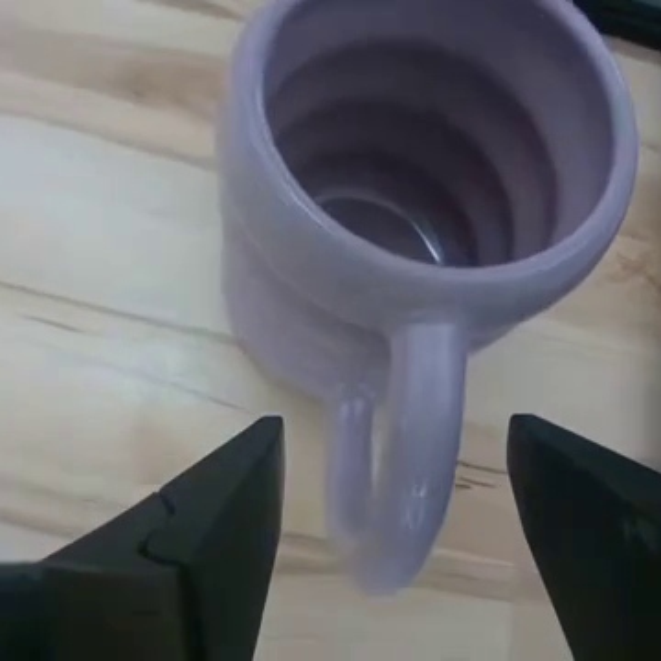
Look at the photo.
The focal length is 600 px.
side offset the lilac mug located at (421,219) (mm; positive means right)	+17
